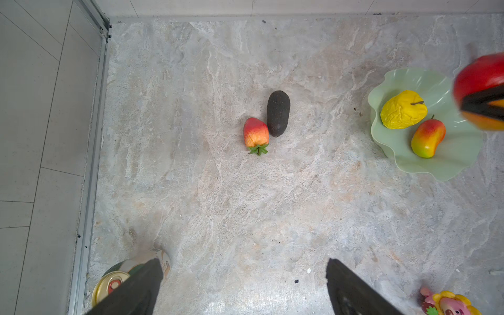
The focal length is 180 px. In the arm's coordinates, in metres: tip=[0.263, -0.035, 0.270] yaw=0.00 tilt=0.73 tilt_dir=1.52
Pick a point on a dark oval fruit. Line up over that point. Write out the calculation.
Dark oval fruit: pixel (279, 102)
Spot straight below the gripper: (237, 229)
Gap right in the picture ≈ 0.086 m
Gap up in the picture ≈ 0.237 m
Picture right, in the arm's axes = (cos(yaw), sin(yaw)) = (cos(0.00), sin(0.00)) = (1.000, 0.000)
Picture up, in the arm's axes = (-sin(yaw), cos(yaw)) = (0.000, 1.000)
Move = gap right × picture right + gap up × picture up = 0.086 × (1.000, 0.000) + 0.237 × (0.000, 1.000) = (0.086, 0.237) m
Goal = tip + move = (0.263, -0.035) + (0.086, 0.237) = (0.349, 0.202) m
Distance to move = √(0.086² + 0.237²) = 0.252 m
Lined up before moving (within 0.02 m)? 0.252 ≥ 0.02, so no
